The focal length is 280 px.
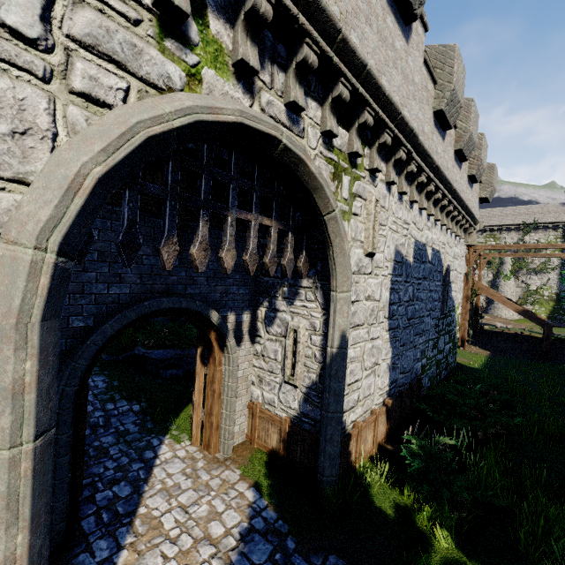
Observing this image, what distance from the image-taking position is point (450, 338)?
49.4 ft

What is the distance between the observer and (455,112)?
889cm

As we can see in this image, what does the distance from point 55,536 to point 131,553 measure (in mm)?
1217

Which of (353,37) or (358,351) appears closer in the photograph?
(353,37)

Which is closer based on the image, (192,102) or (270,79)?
(192,102)

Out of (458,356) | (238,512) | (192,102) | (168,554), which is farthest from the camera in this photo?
(458,356)

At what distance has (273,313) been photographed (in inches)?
287

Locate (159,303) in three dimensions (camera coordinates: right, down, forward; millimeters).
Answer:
(-2362, 398, 5418)

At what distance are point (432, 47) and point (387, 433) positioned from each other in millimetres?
11533

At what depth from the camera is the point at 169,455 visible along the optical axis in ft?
22.5

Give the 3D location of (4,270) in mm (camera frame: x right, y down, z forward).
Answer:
(-2044, -88, 2080)

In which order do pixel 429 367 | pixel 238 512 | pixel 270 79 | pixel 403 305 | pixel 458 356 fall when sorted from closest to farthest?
pixel 270 79, pixel 238 512, pixel 403 305, pixel 429 367, pixel 458 356

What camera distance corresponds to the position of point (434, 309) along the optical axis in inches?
478

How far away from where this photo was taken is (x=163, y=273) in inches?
225

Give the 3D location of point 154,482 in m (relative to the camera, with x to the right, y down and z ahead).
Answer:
(-2.70, 4.24, 5.98)

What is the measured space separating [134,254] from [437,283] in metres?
12.2

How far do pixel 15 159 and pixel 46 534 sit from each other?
10.2ft

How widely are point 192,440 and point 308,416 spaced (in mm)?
3155

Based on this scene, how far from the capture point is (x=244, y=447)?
7.42 m

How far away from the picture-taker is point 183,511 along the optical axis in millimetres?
5312

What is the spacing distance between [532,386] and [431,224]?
33.8ft

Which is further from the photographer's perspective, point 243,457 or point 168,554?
point 243,457

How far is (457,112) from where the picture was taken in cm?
897
